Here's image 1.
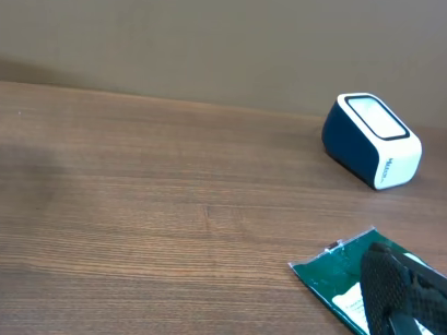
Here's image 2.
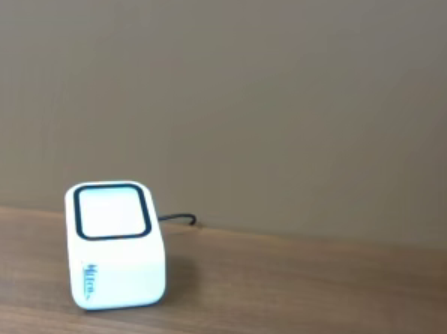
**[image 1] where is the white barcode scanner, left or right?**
right

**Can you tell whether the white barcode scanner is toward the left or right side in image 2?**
left

